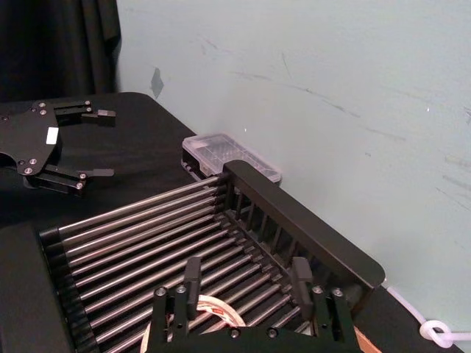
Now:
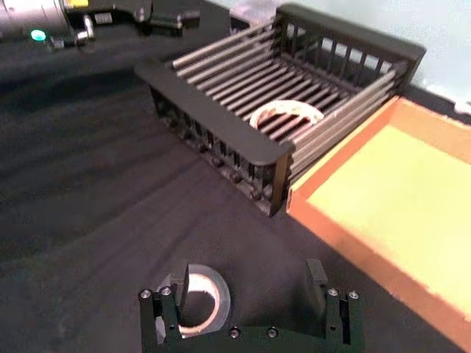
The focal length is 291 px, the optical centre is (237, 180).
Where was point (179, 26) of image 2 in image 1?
[79, 186]
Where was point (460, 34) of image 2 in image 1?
[424, 245]
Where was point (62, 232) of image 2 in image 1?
out of view
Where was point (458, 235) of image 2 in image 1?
out of view
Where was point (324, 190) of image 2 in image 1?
out of view
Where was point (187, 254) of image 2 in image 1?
out of view
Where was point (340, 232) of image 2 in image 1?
out of view
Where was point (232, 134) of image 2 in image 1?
out of view
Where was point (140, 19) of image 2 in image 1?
[27, 172]
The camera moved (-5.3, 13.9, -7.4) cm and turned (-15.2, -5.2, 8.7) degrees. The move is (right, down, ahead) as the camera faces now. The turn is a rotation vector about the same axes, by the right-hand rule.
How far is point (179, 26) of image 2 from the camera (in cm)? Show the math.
Same point in image 1: (79, 186)
Lens distortion: small
Without the rotation = (79, 186) rotated by (15.2, 5.2, -8.7) degrees = (106, 131)
Disparity in y = 131 - 26 = 105 px
Pixels from centre = 131 - 180 = -49 px
Depth = (focal length × move down - pixels from centre × move ahead) / disparity = (291 × 13.9 - (-49) × (-7.4)) / 105 = (4044.9 - 362.6) / 105 = 3682.3 / 105 = 35.1 cm
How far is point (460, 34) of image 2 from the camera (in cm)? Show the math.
Same point in image 1: (424, 245)
Lens distortion: small
Without the rotation = (424, 245) rotated by (15.2, 5.2, -8.7) degrees = (464, 136)
Disparity in y = 136 - 34 = 102 px
Pixels from centre = 136 - 180 = -44 px
Depth = (focal length × move down - pixels from centre × move ahead) / disparity = (291 × 13.9 - (-44) × (-7.4)) / 102 = (4044.9 - 325.6) / 102 = 3719.3 / 102 = 36.5 cm
